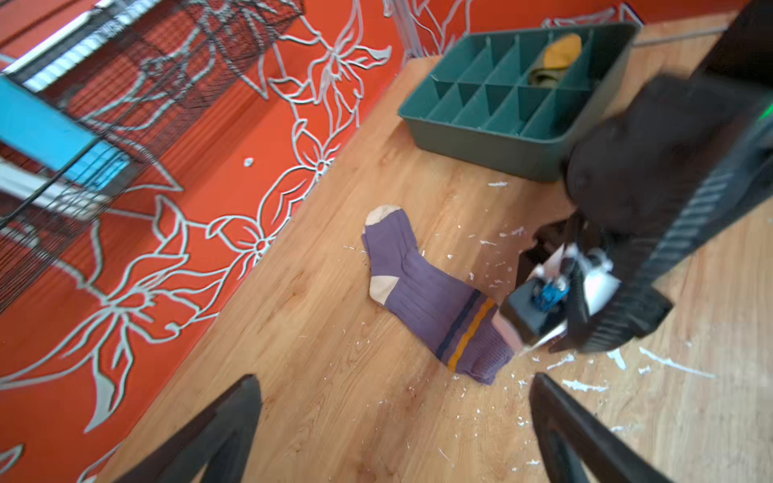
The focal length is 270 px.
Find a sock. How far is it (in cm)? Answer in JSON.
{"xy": [422, 288], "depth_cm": 38.8}
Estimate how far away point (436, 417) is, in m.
0.305
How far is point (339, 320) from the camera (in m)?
0.428
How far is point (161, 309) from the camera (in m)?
0.509
